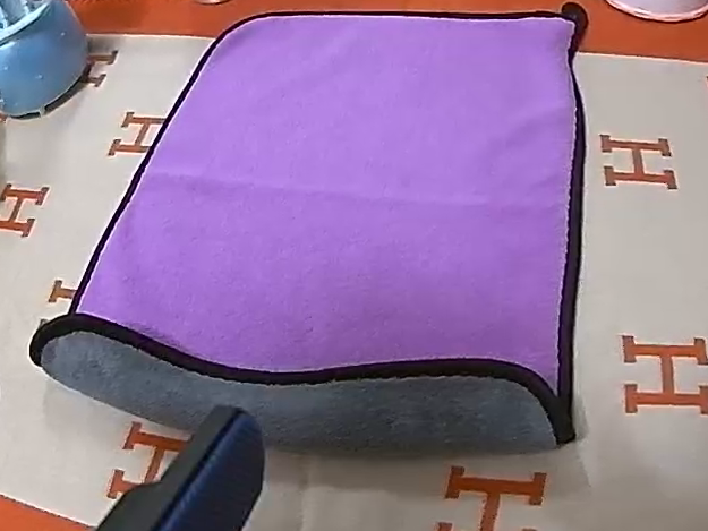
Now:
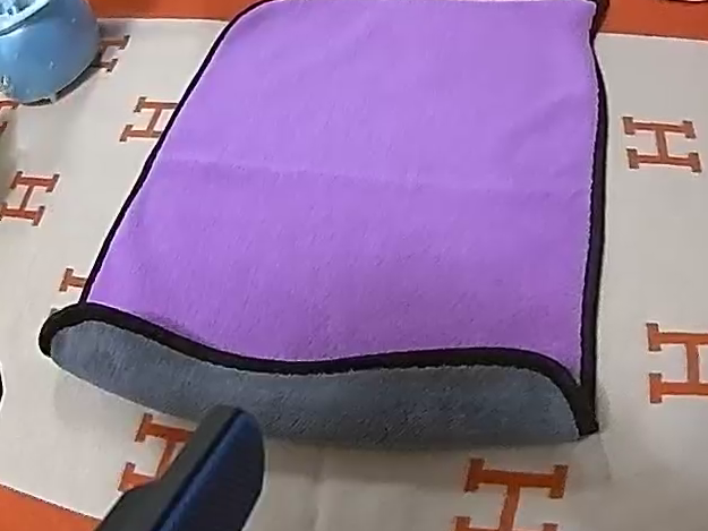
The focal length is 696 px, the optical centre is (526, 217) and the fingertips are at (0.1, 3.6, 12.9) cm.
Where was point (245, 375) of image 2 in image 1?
[230, 385]
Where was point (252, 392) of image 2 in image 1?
[235, 401]
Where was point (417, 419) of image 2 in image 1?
[399, 427]
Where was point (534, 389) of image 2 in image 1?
[512, 398]
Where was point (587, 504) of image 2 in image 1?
[565, 510]
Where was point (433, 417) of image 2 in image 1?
[414, 425]
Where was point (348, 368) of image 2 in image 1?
[330, 378]
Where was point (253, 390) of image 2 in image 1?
[237, 399]
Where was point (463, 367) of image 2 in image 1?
[442, 377]
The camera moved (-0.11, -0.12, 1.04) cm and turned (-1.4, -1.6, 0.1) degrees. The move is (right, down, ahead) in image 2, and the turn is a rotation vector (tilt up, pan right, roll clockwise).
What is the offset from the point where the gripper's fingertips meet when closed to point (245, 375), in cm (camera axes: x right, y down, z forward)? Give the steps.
Match in image 1: (230, 385)
Lens distortion: too large to triangulate
Depth by eye: about 31.5 cm
Right of the camera: about -13.8 cm
Down from the camera: about 7.7 cm
Offset = (right, down, depth) - fingertips = (-13.8, 7.7, 31.5) - (0.1, 3.6, 12.9) = (-13.9, 4.1, 18.6) cm
If I closed now, would that point be between the fingertips? no
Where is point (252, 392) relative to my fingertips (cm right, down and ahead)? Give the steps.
Match in image 1: (235, 401)
Lens distortion: too large to triangulate
Depth by eye: about 30.8 cm
Right of the camera: about -13.1 cm
Down from the camera: about 8.4 cm
Offset = (right, down, depth) - fingertips = (-13.1, 8.4, 30.8) - (0.1, 3.6, 12.9) = (-13.2, 4.8, 17.9) cm
If I closed now, would that point be between the fingertips? no
